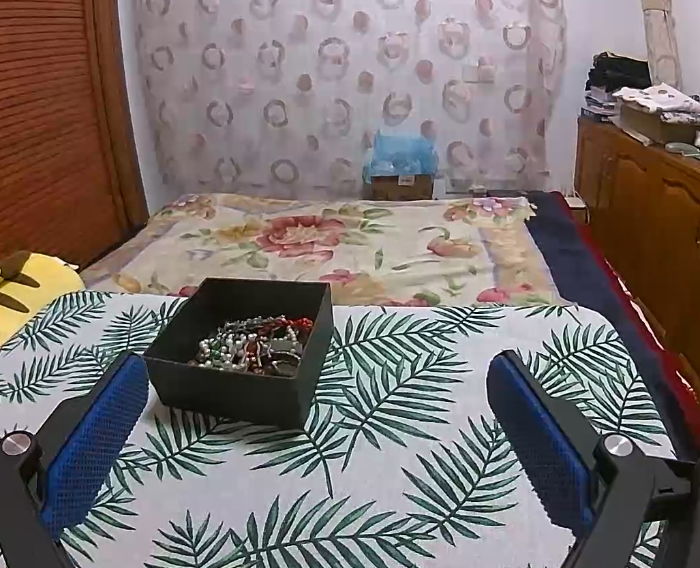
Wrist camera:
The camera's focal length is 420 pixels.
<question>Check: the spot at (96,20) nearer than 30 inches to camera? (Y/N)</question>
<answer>N.</answer>
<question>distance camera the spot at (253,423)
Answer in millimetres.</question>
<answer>Roughly 311 millimetres.</answer>
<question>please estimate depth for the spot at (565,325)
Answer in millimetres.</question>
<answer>Roughly 383 millimetres.</answer>
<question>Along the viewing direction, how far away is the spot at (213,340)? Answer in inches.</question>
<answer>Roughly 14.9 inches.</answer>
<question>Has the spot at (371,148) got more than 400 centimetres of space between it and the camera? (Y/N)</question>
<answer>N.</answer>
